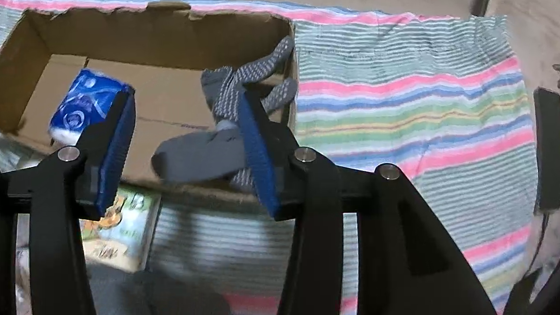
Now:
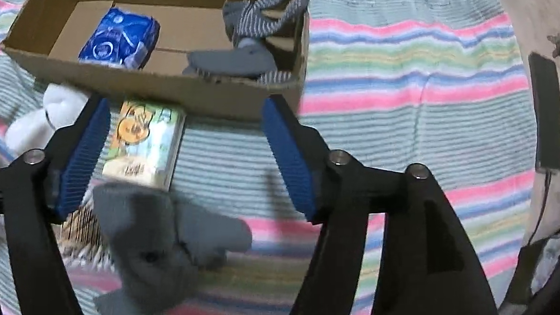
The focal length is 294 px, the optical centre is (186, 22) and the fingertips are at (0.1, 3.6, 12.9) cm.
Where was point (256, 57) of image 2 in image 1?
[235, 145]
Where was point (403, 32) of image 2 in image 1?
[404, 90]
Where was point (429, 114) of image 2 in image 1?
[426, 181]
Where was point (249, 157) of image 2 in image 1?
[227, 238]
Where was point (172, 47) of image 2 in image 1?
[147, 115]
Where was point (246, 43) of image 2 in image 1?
[225, 126]
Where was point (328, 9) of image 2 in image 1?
[322, 67]
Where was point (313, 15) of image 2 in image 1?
[305, 77]
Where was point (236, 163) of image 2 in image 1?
[213, 244]
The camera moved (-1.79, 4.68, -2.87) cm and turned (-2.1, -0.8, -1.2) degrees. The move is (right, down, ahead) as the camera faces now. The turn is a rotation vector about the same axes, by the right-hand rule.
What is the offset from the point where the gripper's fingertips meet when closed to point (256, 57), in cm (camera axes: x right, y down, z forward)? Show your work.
Same point in image 1: (235, 145)
Lens distortion: too large to triangulate
Depth by eye ≈ 20.4 cm
Right of the camera ≈ 5.0 cm
Down from the camera ≈ 2.5 cm
Offset = (right, down, depth) − fingertips = (5.0, 2.5, 20.4) − (0.1, 3.6, 12.9) = (4.9, -1.1, 7.5) cm
Between the fingers? no
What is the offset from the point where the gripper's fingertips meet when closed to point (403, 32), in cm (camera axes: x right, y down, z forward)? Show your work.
Same point in image 1: (404, 90)
Lens distortion: too large to triangulate
Depth by eye ≈ 22.7 cm
Right of the camera ≈ 21.0 cm
Down from the camera ≈ 1.0 cm
Offset = (right, down, depth) − fingertips = (21.0, 1.0, 22.7) − (0.1, 3.6, 12.9) = (20.9, -2.6, 9.8) cm
Between the fingers? no
